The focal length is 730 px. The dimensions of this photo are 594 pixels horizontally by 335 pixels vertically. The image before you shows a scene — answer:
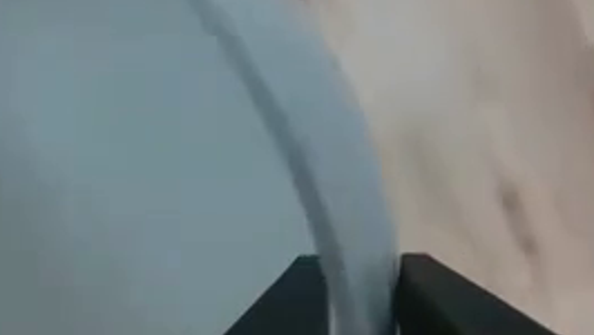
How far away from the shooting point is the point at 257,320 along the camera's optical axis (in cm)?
8.1

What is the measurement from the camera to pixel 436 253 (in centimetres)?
29.7

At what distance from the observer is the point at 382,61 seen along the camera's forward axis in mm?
292

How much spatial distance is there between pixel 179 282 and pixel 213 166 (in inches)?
1.18

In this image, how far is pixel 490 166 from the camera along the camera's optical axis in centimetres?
29.7

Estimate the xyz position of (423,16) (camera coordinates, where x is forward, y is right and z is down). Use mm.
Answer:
(293, 51, -61)

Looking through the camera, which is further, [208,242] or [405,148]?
[405,148]

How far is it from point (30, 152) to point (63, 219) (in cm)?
1.8

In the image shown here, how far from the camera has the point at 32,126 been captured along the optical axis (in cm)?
16.6

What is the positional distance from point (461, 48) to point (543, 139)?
51 millimetres

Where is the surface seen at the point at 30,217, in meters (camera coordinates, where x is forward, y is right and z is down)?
(0.173, -0.064, 0.012)

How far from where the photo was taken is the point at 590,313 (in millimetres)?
302

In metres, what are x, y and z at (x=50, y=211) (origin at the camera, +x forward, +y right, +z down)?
(0.172, -0.059, 0.010)

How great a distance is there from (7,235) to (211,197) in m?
0.055

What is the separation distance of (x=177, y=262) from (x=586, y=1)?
0.711 ft

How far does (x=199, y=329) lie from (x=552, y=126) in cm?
19.3

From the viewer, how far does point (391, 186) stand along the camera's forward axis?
11.60 inches

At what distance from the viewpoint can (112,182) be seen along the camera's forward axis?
167mm

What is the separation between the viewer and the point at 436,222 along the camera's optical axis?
29.6 centimetres
